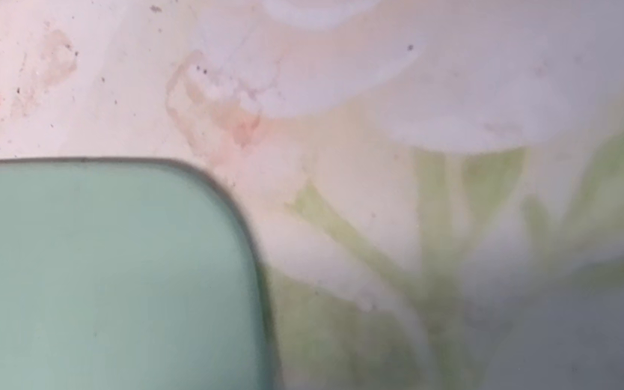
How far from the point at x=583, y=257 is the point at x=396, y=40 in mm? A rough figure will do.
Around 54 mm.
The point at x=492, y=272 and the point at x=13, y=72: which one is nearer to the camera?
The point at x=492, y=272 is closest.
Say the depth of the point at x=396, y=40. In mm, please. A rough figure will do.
121 mm or so.
